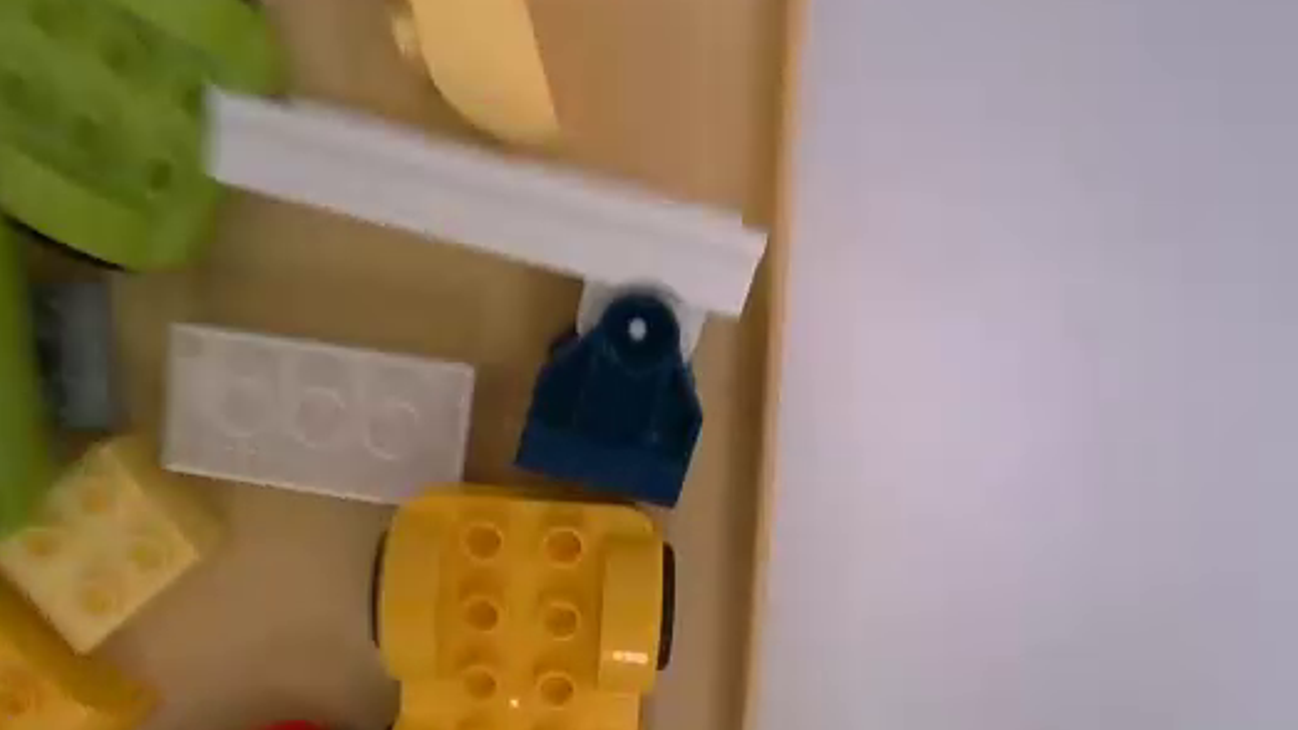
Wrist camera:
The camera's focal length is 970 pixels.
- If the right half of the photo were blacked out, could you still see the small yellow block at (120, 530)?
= yes
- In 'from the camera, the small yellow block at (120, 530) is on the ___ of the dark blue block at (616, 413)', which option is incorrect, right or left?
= right
